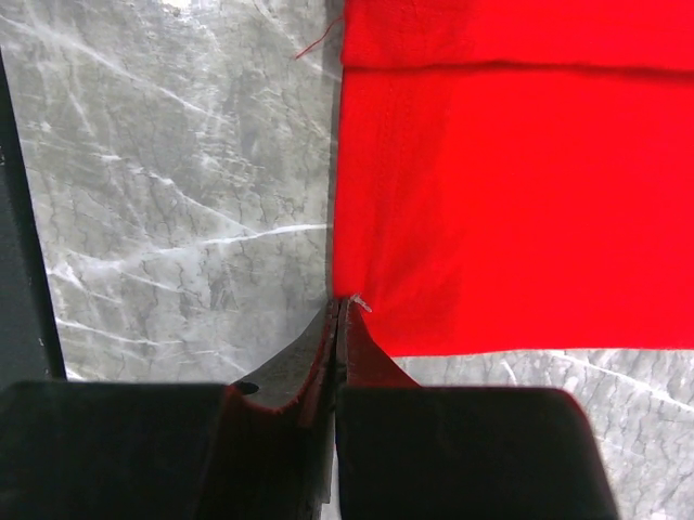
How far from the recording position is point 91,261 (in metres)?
0.14

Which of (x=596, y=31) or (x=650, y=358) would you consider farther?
(x=650, y=358)

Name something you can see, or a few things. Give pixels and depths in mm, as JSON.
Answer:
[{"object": "red t-shirt", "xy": [511, 194], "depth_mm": 144}]

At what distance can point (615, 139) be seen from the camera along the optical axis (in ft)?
0.46

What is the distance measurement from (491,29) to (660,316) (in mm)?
134

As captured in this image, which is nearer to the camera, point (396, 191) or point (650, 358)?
point (396, 191)

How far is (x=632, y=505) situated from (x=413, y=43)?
0.876ft

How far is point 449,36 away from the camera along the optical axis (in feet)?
0.40

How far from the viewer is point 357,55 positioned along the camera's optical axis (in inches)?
4.80

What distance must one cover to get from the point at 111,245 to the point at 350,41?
3.84 inches

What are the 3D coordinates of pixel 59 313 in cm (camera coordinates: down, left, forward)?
(1.9, 10.0, 14.2)

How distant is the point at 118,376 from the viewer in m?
0.15

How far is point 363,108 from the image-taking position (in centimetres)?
12.9

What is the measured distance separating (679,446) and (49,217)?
300 mm

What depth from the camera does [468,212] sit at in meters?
0.14

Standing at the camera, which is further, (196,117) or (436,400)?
(196,117)

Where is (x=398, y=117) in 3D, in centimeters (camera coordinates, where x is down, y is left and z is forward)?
(-4.3, -1.3, 13.1)

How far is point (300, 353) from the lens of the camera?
0.316 feet
